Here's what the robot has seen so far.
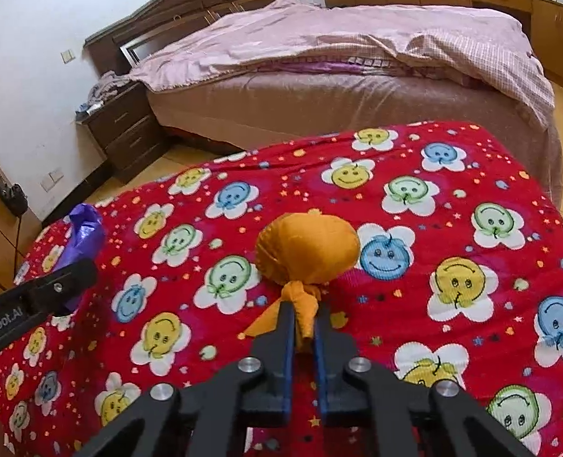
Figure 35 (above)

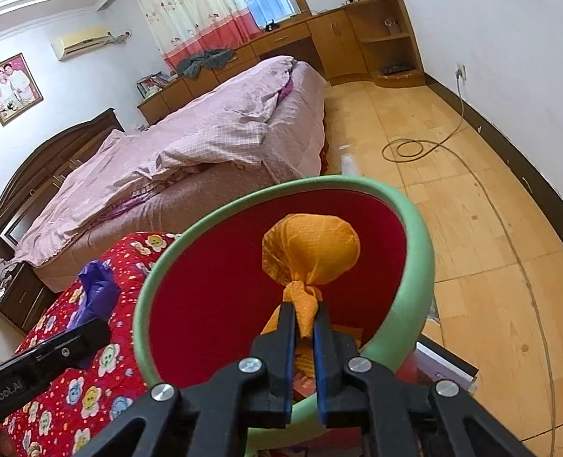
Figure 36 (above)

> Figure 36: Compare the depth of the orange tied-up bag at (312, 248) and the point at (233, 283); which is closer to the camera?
the orange tied-up bag at (312, 248)
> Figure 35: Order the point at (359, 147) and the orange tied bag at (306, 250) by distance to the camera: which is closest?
the orange tied bag at (306, 250)
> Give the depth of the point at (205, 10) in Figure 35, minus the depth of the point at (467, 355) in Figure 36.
1.165 meters
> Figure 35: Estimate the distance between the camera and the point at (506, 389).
around 0.076 meters
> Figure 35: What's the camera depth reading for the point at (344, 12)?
around 1.479 meters
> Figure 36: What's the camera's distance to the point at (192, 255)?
around 0.287 meters
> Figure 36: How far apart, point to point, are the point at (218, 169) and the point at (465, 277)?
around 0.773 meters
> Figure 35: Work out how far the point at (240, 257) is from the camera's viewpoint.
around 0.168 meters
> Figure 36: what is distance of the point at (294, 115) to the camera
around 1.048 meters
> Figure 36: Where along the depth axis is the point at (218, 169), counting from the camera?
around 0.779 meters
